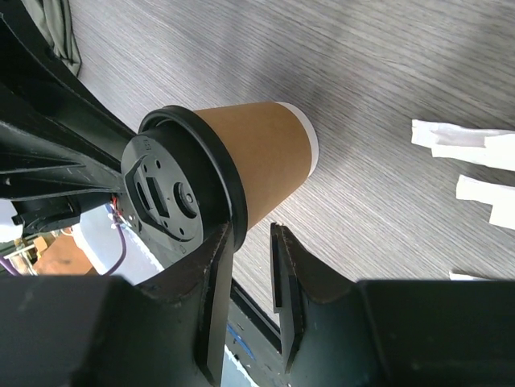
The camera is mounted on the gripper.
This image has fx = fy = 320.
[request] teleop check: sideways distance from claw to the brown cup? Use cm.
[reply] right: 0.8cm
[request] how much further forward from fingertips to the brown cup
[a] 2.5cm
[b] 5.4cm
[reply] b
